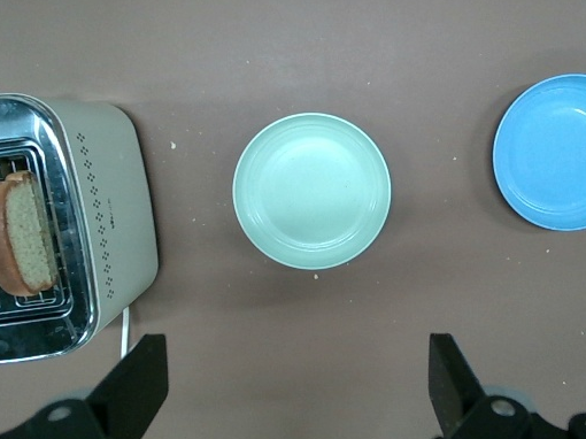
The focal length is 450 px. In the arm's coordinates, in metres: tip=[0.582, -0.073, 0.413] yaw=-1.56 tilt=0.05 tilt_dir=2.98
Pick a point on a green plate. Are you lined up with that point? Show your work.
Green plate: at (313, 181)
Spot straight below the gripper: (322, 180)
Error right in the picture ≈ -0.012 m
Error up in the picture ≈ 0.000 m
Picture right, in the arm's axes = (cos(yaw), sin(yaw)) = (cos(-1.56), sin(-1.56)) = (0.011, -1.000)
Picture up, in the arm's axes = (-sin(yaw), cos(yaw)) = (1.000, 0.011)
Move = error right × picture right + error up × picture up = -0.012 × (0.011, -1.000) + 0.000 × (1.000, 0.011) = (0.000, 0.012) m
New position = tip + move = (0.582, -0.073) + (0.000, 0.012) = (0.582, -0.061) m
Length of the move = √(0.000² + 0.012²) = 0.012 m
Lined up (within 0.02 m)? 0.012 < 0.02, so yes
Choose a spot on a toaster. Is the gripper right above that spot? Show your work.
Toaster: at (79, 146)
Spot straight below the gripper: (322, 180)
Error right in the picture ≈ -0.229 m
Error up in the picture ≈ 0.059 m
Picture right, in the arm's axes = (cos(yaw), sin(yaw)) = (cos(-1.56), sin(-1.56)) = (0.011, -1.000)
Picture up, in the arm's axes = (-sin(yaw), cos(yaw)) = (1.000, 0.011)
Move = error right × picture right + error up × picture up = -0.229 × (0.011, -1.000) + 0.059 × (1.000, 0.011) = (0.056, 0.230) m
New position = tip + move = (0.582, -0.073) + (0.056, 0.230) = (0.638, 0.157) m
Length of the move = √(0.056² + 0.230²) = 0.237 m
Lined up (within 0.02 m)? 0.237 ≥ 0.02, so no
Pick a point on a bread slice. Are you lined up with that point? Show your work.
Bread slice: at (18, 245)
Spot straight below the gripper: (322, 180)
Error right in the picture ≈ -0.251 m
Error up in the picture ≈ -0.018 m
Picture right, in the arm's axes = (cos(yaw), sin(yaw)) = (cos(-1.56), sin(-1.56)) = (0.011, -1.000)
Picture up, in the arm's axes = (-sin(yaw), cos(yaw)) = (1.000, 0.011)
Move = error right × picture right + error up × picture up = -0.251 × (0.011, -1.000) + (-0.018) × (1.000, 0.011) = (-0.021, 0.251) m
New position = tip + move = (0.582, -0.073) + (-0.021, 0.251) = (0.561, 0.178) m
Length of the move = √((-0.021)² + 0.251²) = 0.252 m
Lined up (within 0.02 m)? 0.252 ≥ 0.02, so no
